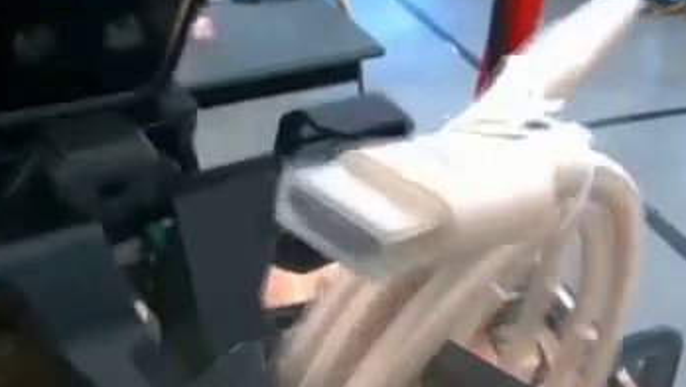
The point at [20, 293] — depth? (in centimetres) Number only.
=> 11.6
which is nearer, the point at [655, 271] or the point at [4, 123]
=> point at [4, 123]
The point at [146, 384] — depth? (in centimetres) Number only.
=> 11.7
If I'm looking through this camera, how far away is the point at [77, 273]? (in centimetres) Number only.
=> 12.2
